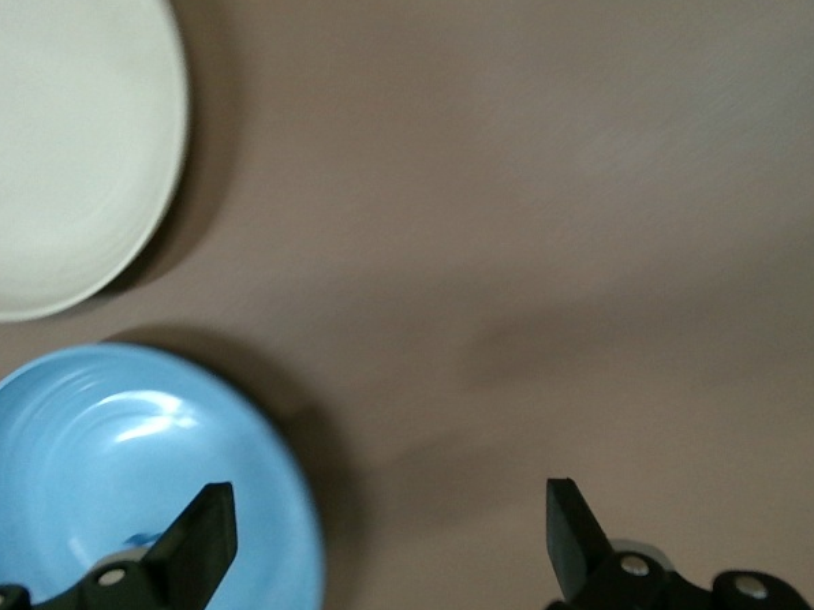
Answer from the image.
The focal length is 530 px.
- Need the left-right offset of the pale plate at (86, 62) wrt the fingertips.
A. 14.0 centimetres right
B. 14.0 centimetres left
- B.
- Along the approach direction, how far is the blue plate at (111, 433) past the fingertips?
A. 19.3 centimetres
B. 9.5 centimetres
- B.
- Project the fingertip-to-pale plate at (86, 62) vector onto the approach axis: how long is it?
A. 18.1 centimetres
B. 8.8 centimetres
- B.
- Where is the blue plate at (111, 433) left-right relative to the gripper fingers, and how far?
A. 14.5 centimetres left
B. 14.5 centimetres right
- A.
